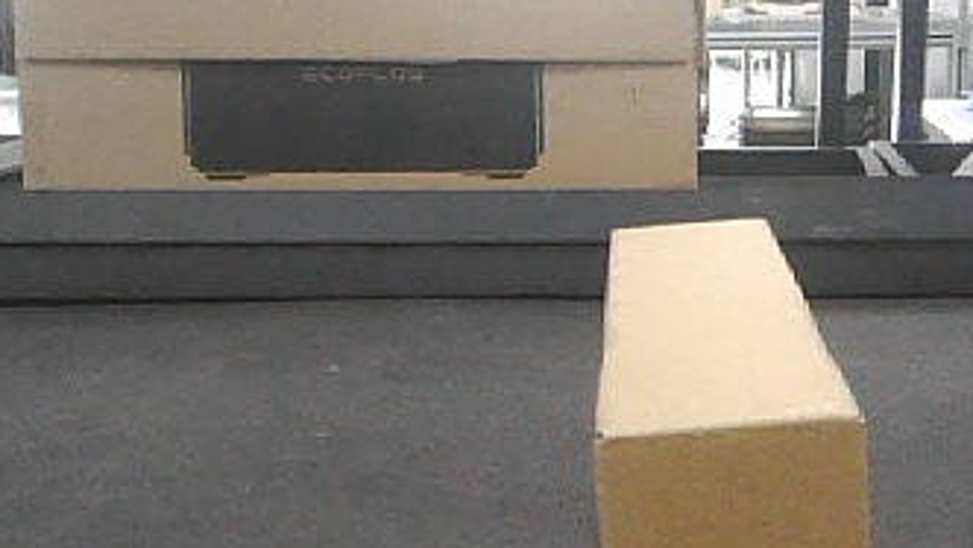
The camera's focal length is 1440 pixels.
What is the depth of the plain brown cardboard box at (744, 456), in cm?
30.1
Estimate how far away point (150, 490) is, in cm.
68.0
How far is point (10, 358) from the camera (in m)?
0.918
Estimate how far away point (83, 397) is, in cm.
82.3
